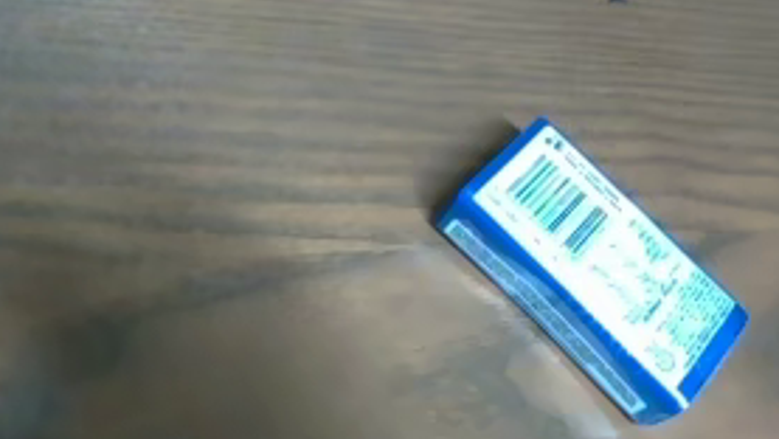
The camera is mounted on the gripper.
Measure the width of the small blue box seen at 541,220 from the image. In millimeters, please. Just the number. 39
